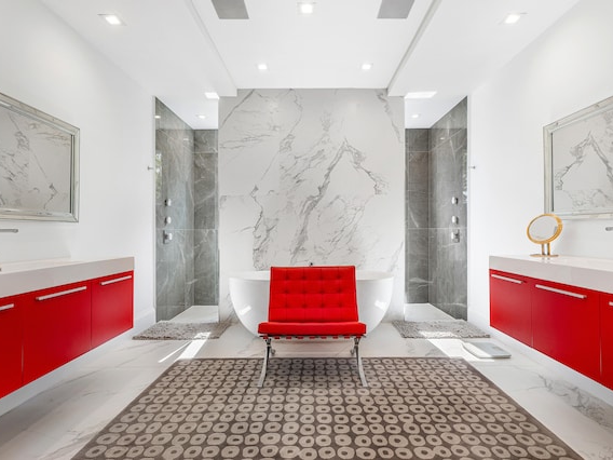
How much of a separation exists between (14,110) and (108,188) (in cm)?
111

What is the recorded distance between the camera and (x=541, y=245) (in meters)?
2.93

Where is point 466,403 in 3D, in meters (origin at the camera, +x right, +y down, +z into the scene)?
(1.00, 1.09, 2.21)

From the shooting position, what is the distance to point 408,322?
4.23 meters

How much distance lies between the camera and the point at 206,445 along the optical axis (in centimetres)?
182

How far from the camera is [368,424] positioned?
198cm

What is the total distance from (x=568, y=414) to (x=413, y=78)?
322cm

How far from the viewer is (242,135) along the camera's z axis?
4336 mm

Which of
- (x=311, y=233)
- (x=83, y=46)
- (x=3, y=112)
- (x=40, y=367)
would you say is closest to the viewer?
(x=40, y=367)

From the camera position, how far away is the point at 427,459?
1.67 metres

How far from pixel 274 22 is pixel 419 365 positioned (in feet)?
9.99

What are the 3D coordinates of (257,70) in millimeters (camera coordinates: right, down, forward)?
(-525, -1707, 3825)

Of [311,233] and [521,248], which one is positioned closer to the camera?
[521,248]

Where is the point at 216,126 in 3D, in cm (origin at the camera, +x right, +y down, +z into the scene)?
(-136, -155, 539)

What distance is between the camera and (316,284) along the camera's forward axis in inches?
117

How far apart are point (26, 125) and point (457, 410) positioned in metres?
3.36

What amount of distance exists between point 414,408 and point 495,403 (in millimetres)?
533

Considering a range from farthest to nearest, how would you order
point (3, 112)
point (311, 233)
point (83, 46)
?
point (311, 233), point (83, 46), point (3, 112)

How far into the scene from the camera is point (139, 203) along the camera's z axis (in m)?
3.98

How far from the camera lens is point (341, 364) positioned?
2889mm

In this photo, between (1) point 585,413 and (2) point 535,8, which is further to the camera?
(2) point 535,8

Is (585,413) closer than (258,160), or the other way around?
(585,413)

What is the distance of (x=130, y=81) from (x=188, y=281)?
2.76m
